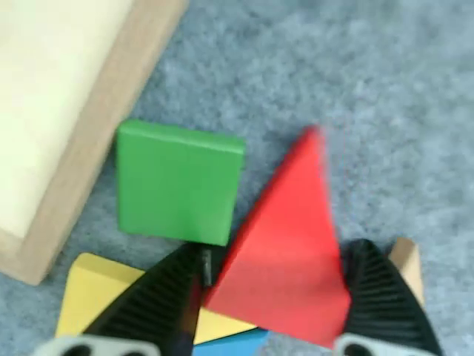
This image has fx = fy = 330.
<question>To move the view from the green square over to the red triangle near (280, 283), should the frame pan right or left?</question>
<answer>right</answer>
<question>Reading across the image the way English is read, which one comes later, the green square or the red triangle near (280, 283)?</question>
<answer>the red triangle</answer>
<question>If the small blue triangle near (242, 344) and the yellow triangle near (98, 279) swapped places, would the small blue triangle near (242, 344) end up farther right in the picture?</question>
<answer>no</answer>
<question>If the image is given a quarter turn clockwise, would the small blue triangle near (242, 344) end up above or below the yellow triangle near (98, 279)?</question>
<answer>below</answer>
